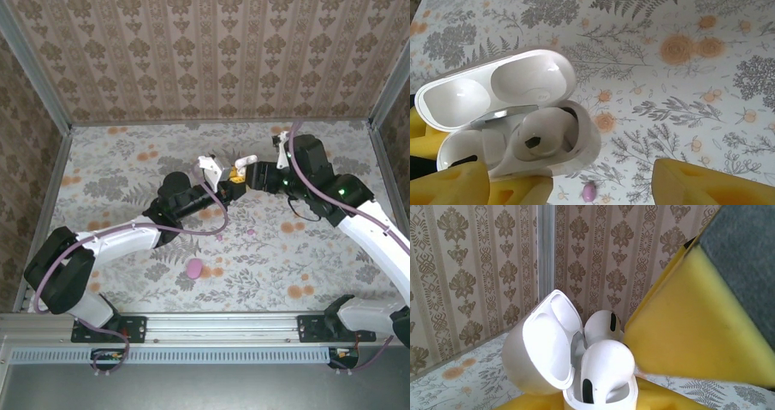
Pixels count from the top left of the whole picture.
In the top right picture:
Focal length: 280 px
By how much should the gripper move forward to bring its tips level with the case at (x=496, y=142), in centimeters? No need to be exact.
1 cm along the approach axis.
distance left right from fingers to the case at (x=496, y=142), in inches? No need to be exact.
Approximately 1 in left.
